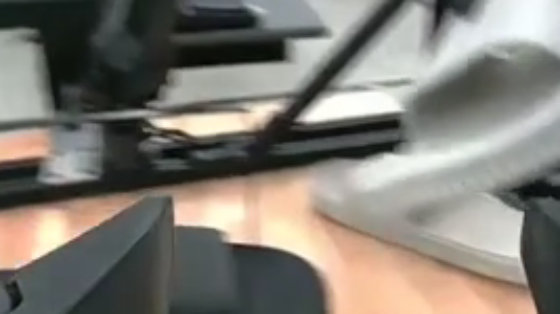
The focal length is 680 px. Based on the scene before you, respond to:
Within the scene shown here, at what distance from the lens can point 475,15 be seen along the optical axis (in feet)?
1.063

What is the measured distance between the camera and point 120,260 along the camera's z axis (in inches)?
3.20

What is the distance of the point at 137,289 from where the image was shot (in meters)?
0.088

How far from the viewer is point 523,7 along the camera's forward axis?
312 mm

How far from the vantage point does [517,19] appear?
0.313 m

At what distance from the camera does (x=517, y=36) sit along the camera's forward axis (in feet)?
1.030

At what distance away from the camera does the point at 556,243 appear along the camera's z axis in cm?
9.5
